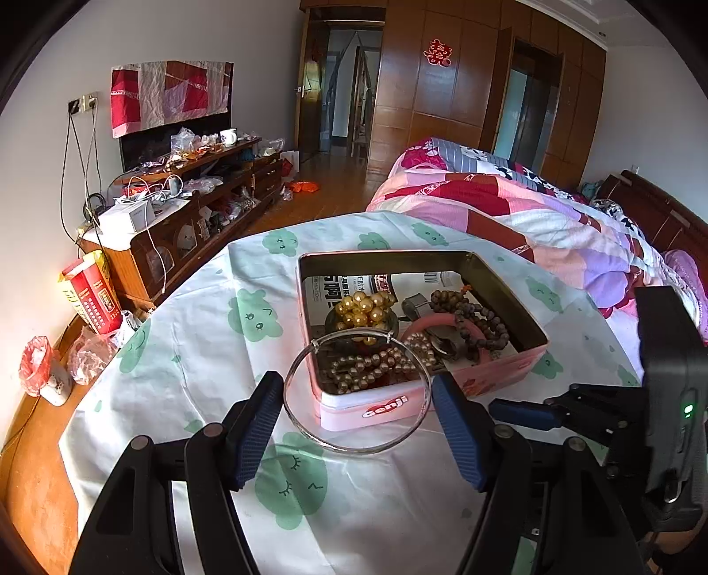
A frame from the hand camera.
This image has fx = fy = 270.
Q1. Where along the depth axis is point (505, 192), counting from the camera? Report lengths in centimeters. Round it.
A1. approximately 72 cm

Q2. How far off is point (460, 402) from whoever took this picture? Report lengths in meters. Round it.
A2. approximately 0.09 m

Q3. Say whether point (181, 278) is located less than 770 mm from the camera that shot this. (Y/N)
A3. N

